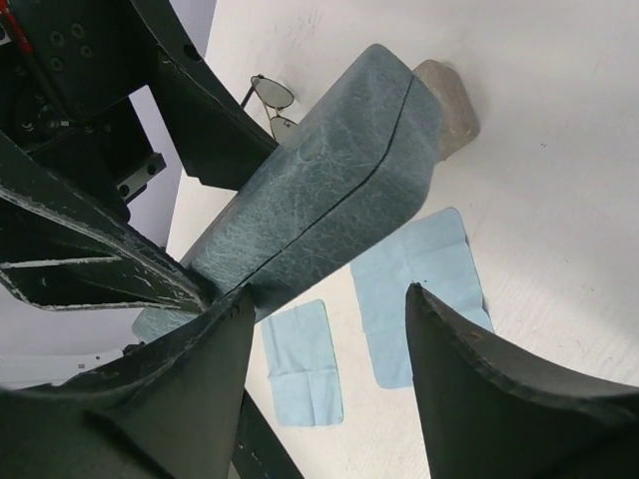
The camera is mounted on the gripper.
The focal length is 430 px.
[request] Give me the difference in range between point x=131, y=317 and point x=198, y=336, the first being farther.
[reply] 81.9 centimetres.
[request] Give me the difference in range between point x=276, y=279 and point x=476, y=357, the first being farther.
[reply] 5.9 centimetres.
[request] Give me the difference in range between point x=638, y=61 and point x=267, y=289, the first being farther.
[reply] 10.4 centimetres.
[request] what is distance of point x=264, y=358 to the camera
[reply] 56.5 centimetres.
[request] How far is it from point x=476, y=357 over to point x=131, y=317?
[reply] 94.5 centimetres.
